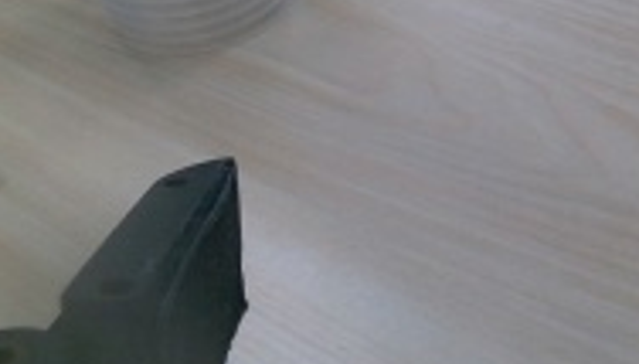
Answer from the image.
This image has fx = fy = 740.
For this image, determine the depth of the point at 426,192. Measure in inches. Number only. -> 7.6
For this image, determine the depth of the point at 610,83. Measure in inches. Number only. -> 8.1
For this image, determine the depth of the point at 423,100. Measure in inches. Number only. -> 8.4
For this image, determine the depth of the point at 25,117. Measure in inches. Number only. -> 9.4
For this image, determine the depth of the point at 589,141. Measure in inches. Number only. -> 7.6
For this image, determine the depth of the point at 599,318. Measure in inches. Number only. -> 6.4
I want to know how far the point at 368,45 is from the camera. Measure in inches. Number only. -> 9.2
